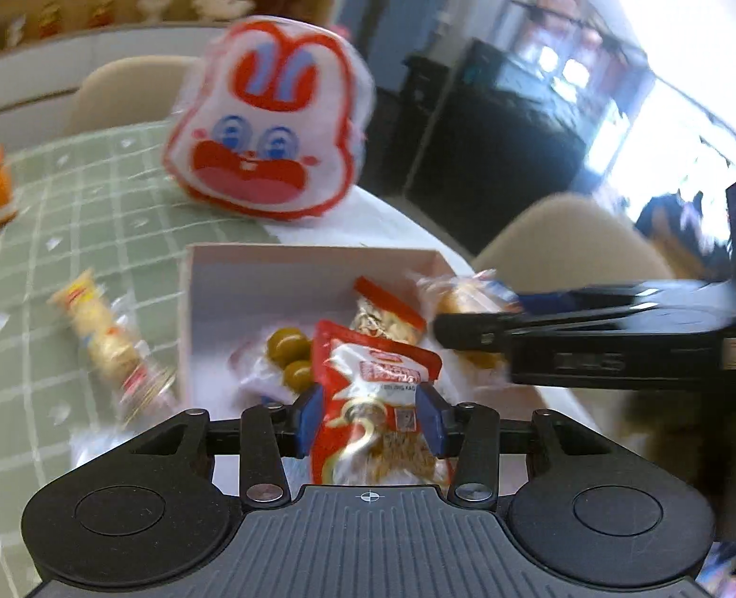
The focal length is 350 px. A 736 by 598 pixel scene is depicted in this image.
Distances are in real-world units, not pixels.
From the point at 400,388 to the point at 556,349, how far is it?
2.56 inches

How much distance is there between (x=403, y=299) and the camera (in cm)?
31.0

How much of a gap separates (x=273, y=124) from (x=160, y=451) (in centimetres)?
31.1

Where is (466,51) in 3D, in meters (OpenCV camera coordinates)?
(0.608, -1.546, 1.751)

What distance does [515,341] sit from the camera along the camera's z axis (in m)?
0.122

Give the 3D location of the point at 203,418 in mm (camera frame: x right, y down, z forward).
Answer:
(-46, 33, 87)

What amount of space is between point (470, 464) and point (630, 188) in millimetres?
2856

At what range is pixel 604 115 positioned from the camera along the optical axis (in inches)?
58.69

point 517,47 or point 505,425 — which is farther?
point 517,47

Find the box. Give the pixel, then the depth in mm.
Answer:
(235, 295), 239 mm

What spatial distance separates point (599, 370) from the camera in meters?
0.099

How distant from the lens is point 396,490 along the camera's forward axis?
6.2 centimetres

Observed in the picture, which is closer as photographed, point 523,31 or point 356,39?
point 523,31

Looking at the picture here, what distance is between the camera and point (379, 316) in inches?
10.61

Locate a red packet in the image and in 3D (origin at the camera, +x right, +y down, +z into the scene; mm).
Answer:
(375, 404), at (3, 42, 139)

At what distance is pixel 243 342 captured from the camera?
241 millimetres

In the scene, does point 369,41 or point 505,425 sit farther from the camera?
point 369,41

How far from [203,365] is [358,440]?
5.45 inches

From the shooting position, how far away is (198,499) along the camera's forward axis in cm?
5.4

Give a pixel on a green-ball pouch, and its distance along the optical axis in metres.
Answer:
[290,354], 0.218 metres
